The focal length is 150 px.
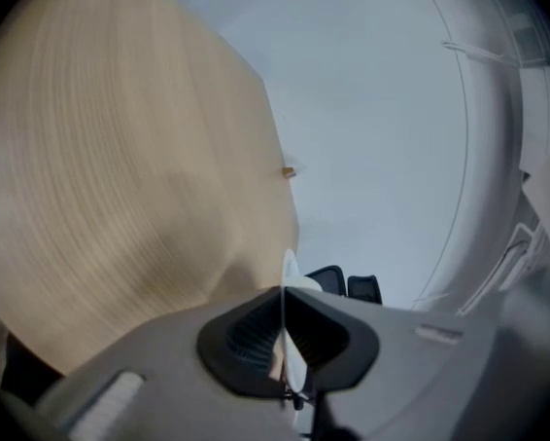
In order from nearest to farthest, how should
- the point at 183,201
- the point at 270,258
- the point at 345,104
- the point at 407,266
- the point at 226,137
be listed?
1. the point at 183,201
2. the point at 226,137
3. the point at 270,258
4. the point at 345,104
5. the point at 407,266

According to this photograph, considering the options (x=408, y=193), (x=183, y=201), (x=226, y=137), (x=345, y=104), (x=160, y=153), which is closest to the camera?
(x=160, y=153)

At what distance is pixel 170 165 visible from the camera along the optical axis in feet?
0.53

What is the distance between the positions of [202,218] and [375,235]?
1.22 meters

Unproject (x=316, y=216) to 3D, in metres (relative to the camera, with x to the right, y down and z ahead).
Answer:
(0.292, -0.027, 1.013)

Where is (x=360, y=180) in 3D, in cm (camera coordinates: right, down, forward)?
(55.2, -25.4, 84.5)

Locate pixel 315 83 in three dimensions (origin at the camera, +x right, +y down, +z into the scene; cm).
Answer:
(22.2, -75.3, 61.1)

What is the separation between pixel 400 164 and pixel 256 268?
1.06 metres

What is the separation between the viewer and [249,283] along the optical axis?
32.0 cm

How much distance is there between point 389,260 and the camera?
1128 millimetres

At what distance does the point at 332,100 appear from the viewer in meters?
0.65

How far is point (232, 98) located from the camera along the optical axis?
318 millimetres

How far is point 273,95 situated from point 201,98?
2.204 ft

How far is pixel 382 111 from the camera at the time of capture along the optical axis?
61.8 cm

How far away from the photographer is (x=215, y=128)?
0.25 metres

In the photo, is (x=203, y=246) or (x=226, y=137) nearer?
(x=203, y=246)

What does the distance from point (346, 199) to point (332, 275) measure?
50.8 cm

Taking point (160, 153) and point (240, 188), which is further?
point (240, 188)

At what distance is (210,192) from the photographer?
0.23m

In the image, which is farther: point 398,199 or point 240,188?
point 398,199

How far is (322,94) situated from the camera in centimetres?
63.9

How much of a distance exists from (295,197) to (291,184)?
92 mm

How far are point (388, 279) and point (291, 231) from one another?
1.31 metres
